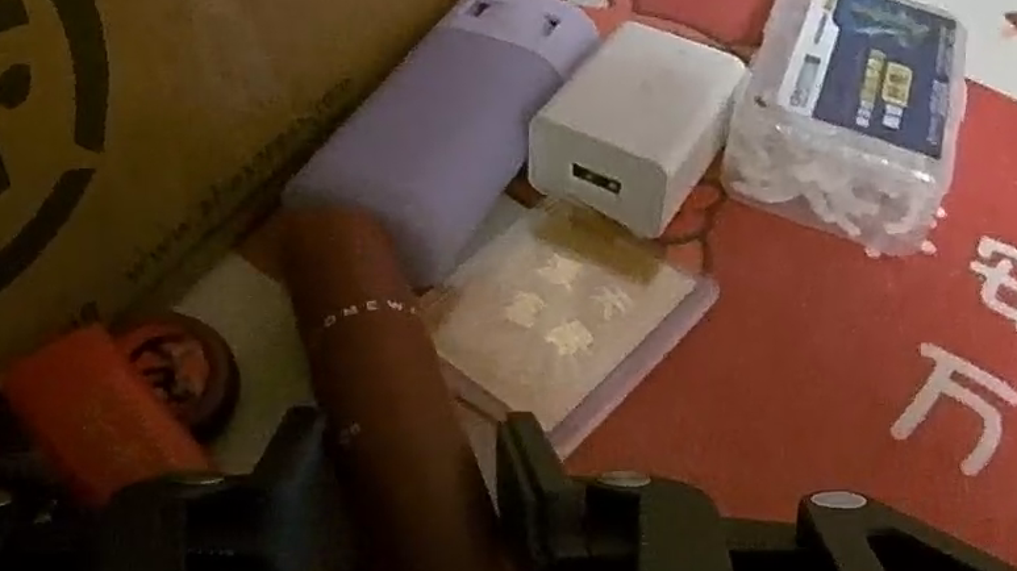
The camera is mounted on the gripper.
the white charger aperture needed (centimetres): 4
point-to-point distance the white charger seen at (629, 136)–the cardboard box seen at (37, 124) (centimetres): 12
depth reading for the cardboard box seen at (37, 124) (centimetres): 15
the white charger distance from lens (centimetres): 21
